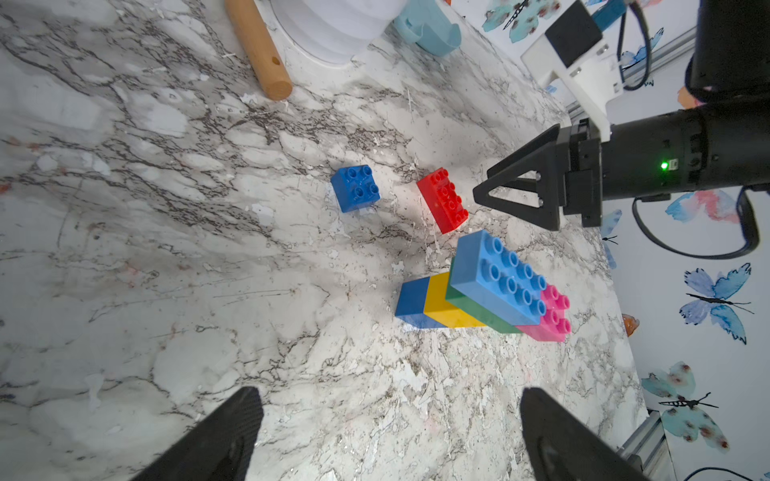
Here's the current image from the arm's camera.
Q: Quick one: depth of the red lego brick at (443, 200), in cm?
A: 29.7 cm
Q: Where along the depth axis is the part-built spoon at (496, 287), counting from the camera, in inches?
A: 6.0 in
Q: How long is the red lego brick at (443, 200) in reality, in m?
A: 0.063 m
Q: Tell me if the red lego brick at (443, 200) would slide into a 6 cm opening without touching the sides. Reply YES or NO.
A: YES
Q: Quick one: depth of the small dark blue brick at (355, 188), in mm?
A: 225 mm
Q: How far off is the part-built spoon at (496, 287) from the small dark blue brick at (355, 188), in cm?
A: 13.2 cm
